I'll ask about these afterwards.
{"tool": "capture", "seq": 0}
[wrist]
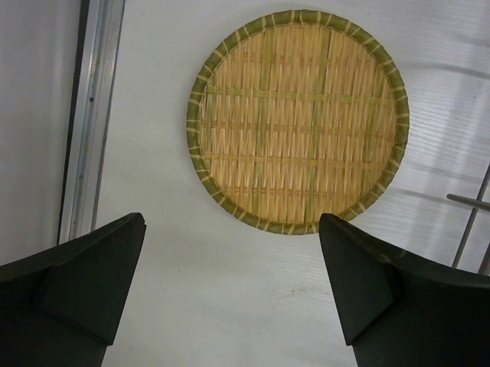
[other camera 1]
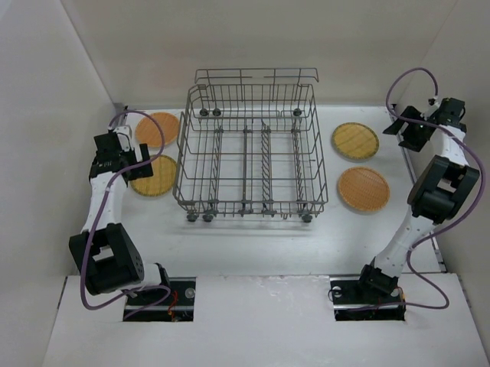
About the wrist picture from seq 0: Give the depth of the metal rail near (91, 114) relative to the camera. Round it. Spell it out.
Thirty-one centimetres

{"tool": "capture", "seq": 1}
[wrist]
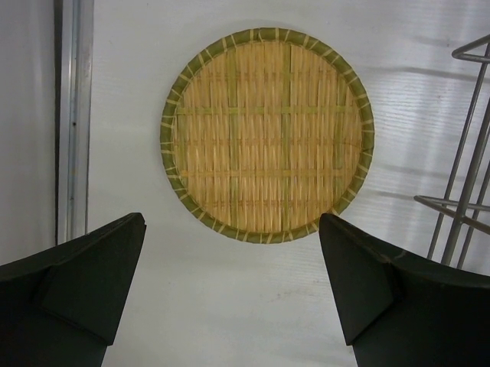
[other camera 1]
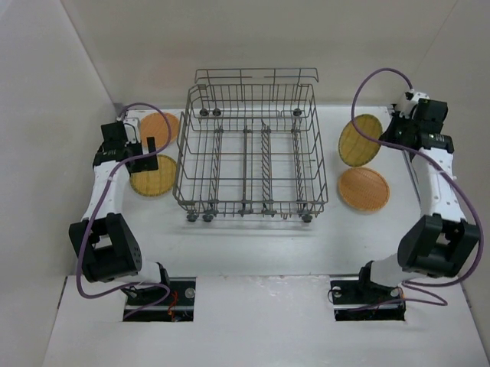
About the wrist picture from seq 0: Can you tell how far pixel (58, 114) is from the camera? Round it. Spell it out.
Thirty-two centimetres

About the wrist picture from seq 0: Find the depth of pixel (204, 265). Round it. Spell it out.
Twenty-eight centimetres

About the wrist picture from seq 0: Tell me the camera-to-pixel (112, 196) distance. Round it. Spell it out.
Twenty-eight centimetres

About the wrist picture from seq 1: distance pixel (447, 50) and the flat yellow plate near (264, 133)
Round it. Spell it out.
Seventeen centimetres

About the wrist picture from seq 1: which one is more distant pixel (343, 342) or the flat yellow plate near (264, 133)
Pixel (343, 342)

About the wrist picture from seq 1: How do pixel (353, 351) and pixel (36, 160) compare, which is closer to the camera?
Pixel (353, 351)

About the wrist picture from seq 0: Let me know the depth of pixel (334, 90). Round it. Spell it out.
Twenty-four centimetres

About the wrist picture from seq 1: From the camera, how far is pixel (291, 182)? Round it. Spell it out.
Twenty-six centimetres

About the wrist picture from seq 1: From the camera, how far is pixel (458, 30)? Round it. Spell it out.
Twenty-five centimetres

